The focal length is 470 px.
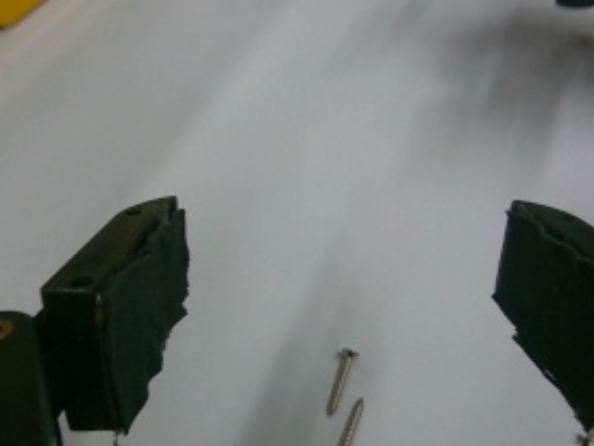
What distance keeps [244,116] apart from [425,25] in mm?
144

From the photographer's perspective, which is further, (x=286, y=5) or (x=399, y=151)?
(x=286, y=5)

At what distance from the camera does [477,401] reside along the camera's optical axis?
0.182m

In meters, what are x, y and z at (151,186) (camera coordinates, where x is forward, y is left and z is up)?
(0.214, 0.066, 0.017)

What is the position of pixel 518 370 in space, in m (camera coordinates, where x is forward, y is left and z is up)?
(0.190, -0.089, -0.060)

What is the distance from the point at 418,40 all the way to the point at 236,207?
0.554ft

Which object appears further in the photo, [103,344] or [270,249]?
[270,249]

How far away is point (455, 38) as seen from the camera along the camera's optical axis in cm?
29.8

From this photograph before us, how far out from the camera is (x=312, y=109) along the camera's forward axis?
9.86 inches

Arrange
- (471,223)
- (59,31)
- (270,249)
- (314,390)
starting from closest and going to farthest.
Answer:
(314,390), (270,249), (471,223), (59,31)

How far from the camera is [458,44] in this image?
0.966ft

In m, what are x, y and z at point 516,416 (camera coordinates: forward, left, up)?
(0.181, -0.084, -0.074)

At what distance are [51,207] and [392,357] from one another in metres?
0.156

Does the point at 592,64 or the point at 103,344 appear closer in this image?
the point at 103,344

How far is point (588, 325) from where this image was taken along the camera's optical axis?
2.97 inches

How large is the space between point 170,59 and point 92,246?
0.671ft

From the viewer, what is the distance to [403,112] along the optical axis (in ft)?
0.847

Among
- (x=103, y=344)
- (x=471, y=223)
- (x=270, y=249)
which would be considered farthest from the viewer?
(x=471, y=223)

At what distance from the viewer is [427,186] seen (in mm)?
233

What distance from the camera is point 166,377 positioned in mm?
173

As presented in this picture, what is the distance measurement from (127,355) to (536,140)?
253 mm

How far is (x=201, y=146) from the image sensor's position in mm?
229

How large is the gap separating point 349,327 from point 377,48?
6.91 inches
